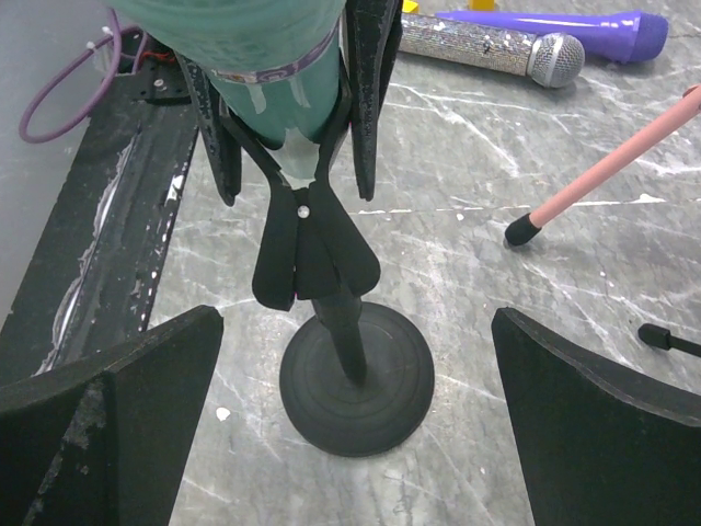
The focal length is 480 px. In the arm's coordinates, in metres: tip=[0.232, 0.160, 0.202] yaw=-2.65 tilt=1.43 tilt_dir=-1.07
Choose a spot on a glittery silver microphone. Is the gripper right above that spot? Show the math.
Glittery silver microphone: at (490, 41)
Going straight down, the gripper lands at: (385, 442)
Gap right in the picture ≈ 0.113 m
Gap up in the picture ≈ 0.372 m
Picture right, in the arm's axes = (cos(yaw), sin(yaw)) = (cos(-2.65), sin(-2.65)) = (-0.882, -0.472)
Picture up, in the arm's axes = (-sin(yaw), cos(yaw)) = (0.472, -0.882)
Move = gap right × picture right + gap up × picture up = 0.113 × (-0.882, -0.472) + 0.372 × (0.472, -0.882) = (0.076, -0.381) m
New position = tip + move = (0.232, 0.160) + (0.076, -0.381) = (0.308, -0.221) m
Distance to move = √(0.076² + (-0.381)²) = 0.389 m
Lined up (within 0.02 m)? 0.389 ≥ 0.02, so no
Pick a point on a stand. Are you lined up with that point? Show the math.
Stand: at (391, 397)
Going straight down, the gripper lands at: (385, 442)
Gap right in the picture ≈ 0.005 m
Gap up in the picture ≈ 0.029 m
Picture right, in the arm's axes = (cos(yaw), sin(yaw)) = (cos(-2.65), sin(-2.65)) = (-0.882, -0.472)
Picture up, in the arm's axes = (-sin(yaw), cos(yaw)) = (0.472, -0.882)
Move = gap right × picture right + gap up × picture up = 0.005 × (-0.882, -0.472) + 0.029 × (0.472, -0.882) = (0.009, -0.028) m
New position = tip + move = (0.232, 0.160) + (0.009, -0.028) = (0.241, 0.132) m
Distance to move = √(0.009² + (-0.028)²) = 0.029 m
Lined up (within 0.02 m)? 0.029 ≥ 0.02, so no
